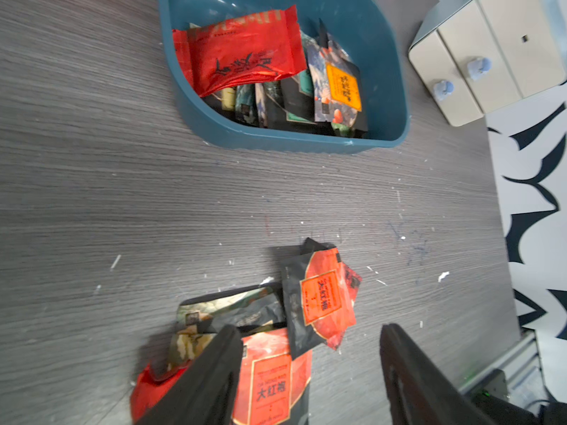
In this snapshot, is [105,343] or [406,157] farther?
[406,157]

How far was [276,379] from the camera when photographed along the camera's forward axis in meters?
0.197

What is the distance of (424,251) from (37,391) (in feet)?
1.336

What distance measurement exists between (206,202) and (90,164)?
78 mm

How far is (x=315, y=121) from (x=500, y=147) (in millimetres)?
635

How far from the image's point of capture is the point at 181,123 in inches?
8.11

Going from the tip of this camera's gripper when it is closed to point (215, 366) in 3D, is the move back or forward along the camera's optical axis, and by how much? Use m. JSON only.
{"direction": "back", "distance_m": 0.020}

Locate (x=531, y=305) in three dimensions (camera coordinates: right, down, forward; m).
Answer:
(0.592, 0.208, 0.519)

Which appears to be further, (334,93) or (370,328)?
(370,328)

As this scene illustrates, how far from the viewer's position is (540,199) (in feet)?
1.645

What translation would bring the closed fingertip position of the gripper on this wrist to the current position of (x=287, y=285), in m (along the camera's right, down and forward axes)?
(-0.004, 0.012, 0.116)

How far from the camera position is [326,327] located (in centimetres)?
22.9

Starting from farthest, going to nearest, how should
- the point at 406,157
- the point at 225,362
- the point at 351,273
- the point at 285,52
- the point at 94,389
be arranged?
the point at 406,157 → the point at 351,273 → the point at 285,52 → the point at 94,389 → the point at 225,362

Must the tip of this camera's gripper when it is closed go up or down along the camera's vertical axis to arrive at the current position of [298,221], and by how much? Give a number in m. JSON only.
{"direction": "up", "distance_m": 0.040}

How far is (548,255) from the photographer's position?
0.493 meters

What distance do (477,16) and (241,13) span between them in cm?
33.2

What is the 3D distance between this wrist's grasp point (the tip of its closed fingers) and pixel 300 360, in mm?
138

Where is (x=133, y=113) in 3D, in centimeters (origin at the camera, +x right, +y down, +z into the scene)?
(-11.3, -7.0, 19.0)

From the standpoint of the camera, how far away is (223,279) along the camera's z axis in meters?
0.207

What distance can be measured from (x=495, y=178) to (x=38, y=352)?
2.497 feet

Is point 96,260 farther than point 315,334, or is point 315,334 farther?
point 315,334

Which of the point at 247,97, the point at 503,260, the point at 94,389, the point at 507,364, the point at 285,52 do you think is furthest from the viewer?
the point at 503,260

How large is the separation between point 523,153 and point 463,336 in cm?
46.3

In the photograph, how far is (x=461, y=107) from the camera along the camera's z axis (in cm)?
40.2

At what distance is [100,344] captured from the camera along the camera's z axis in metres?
0.166

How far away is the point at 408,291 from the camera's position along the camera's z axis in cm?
31.7

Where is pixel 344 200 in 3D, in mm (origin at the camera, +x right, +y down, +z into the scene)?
(76, -14, 283)
